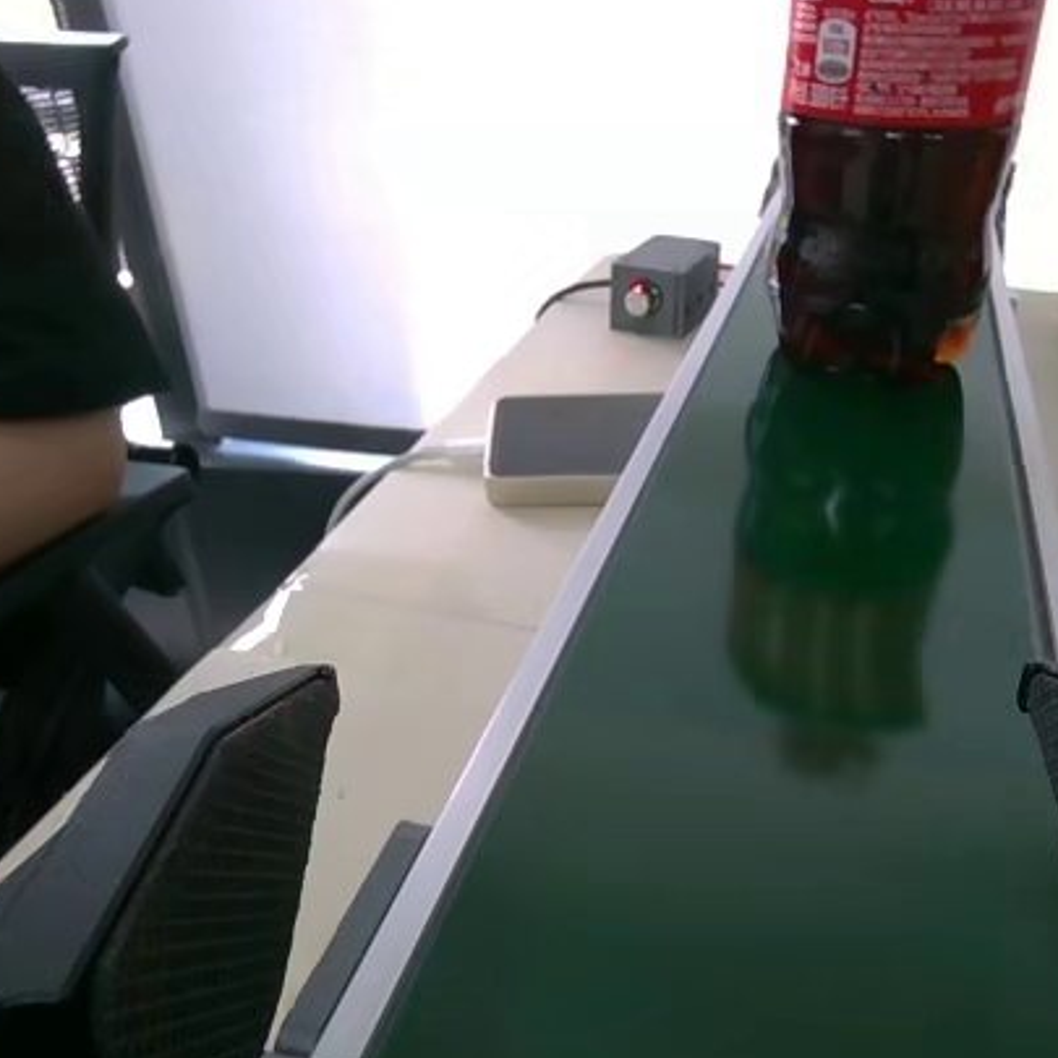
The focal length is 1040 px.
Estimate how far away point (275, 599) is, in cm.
35.3
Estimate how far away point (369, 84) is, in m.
0.892
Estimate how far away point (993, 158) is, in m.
0.252
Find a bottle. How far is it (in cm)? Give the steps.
Location: (910, 61)
Endpoints: (781, 152), (1005, 173)
Apparent span = sqrt((1005 - 781)**2 + (173 - 152)**2) = 225 px
Physical span ~ 5.6 cm
Distance from the camera = focal length * physical span / apparent span = 1040 * 5.6 / 225 = 25.9 cm
